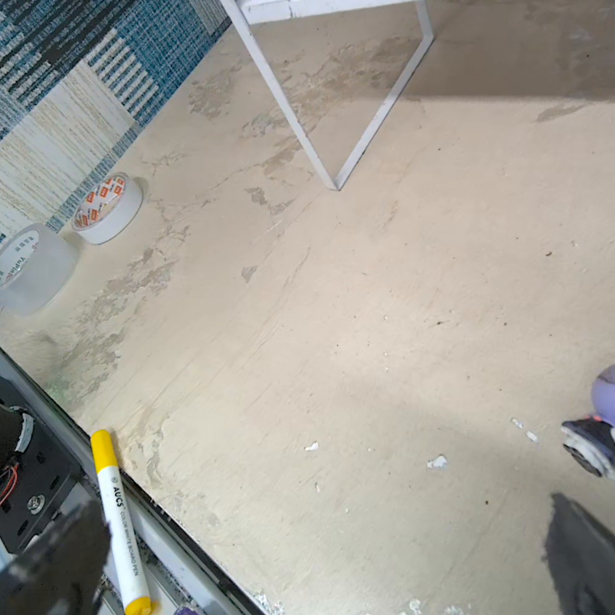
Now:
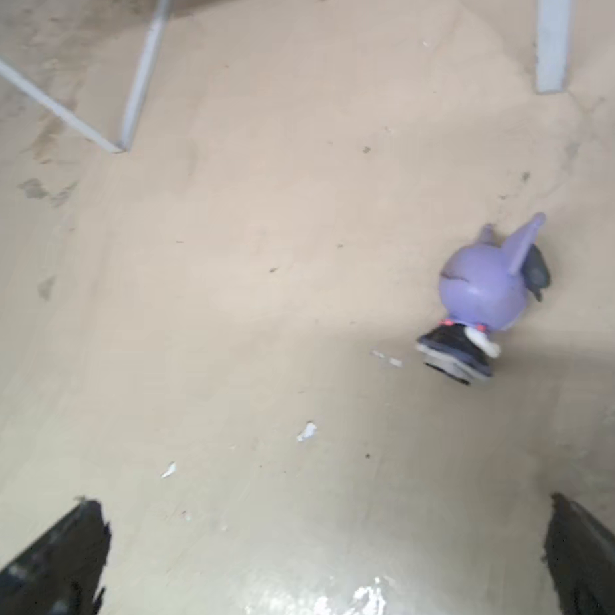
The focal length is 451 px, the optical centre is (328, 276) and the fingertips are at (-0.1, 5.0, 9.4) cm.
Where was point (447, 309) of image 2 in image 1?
[596, 408]
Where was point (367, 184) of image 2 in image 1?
[542, 281]
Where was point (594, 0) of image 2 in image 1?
out of view
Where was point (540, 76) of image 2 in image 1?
out of view
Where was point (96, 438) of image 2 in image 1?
[259, 399]
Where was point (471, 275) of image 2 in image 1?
out of view
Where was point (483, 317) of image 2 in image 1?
out of view
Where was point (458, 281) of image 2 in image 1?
out of view
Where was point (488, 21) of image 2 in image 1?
out of view
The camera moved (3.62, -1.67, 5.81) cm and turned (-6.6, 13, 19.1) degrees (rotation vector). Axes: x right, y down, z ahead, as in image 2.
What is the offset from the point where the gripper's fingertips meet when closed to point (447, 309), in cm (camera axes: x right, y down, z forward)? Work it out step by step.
Match in image 1: (596, 408)
Lens distortion: small
Without the rotation = (596, 408) rotated by (6.6, -13, -19.1) degrees = (487, 276)
Disparity in x = 487 − 447 = 40 px
Pixels from centre = 487 − 328 = 159 px
Depth = (focal length × move right − pixels from centre × move ahead) / disparity = (451 × 3.62 − 159 × 5.81) / 40 = (1632.62 − 923.79) / 40 = 708.83 / 40 = 17.7 cm
Right of the camera = (x − centre x) × depth / focal length = (447 − 328) × 17.7 / 451 = 4.7 cm
Down from the camera = (y − centre y) × depth / focal length = (309 − 276) × 17.7 / 451 = 1.3 cm
From the fingertips = (right, down, depth) − fingertips = (4.7, 1.3, 17.7) − (-0.1, 5.0, 9.4) = (4.8, -3.7, 8.3) cm
Between the fingers? no
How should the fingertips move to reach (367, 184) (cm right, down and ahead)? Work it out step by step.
Match in image 1: (542, 281)
Lens distortion: small
Without the rotation = (542, 281) rotated by (6.6, -13, -19.1) degrees = (413, 181)
Disparity in x = 413 − 367 = 46 px
Pixels from centre = 413 − 328 = 85 px
Depth = (focal length × move right − pixels from centre × move ahead) / disparity = (451 × 3.62 − 85 × 5.81) / 46 = (1632.62 − 493.85) / 46 = 1138.77 / 46 = 24.8 cm
Right of the camera ≈ 2.1 cm
Down from the camera ≈ -4.8 cm
From the fingertips = (right, down, depth) − fingertips = (2.1, -4.8, 24.8) − (-0.1, 5.0, 9.4) = (2.2, -9.8, 15.4) cm
Between the fingers? no
